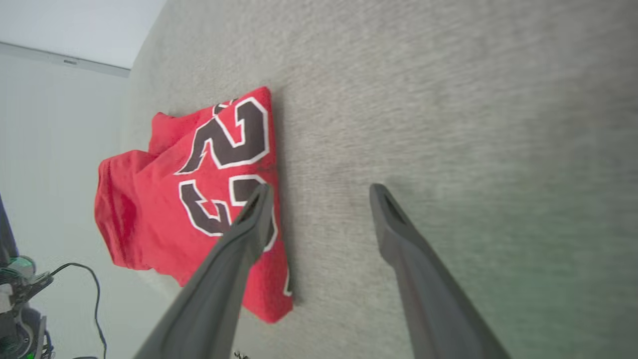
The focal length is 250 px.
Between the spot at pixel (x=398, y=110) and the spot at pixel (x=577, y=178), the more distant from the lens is the spot at pixel (x=398, y=110).
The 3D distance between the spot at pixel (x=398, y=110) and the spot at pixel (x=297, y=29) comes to 8.4 cm.
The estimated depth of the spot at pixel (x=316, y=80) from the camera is 13.4 cm.
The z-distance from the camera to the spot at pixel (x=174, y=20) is 29.6 cm.
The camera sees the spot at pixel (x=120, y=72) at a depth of 86.3 cm.
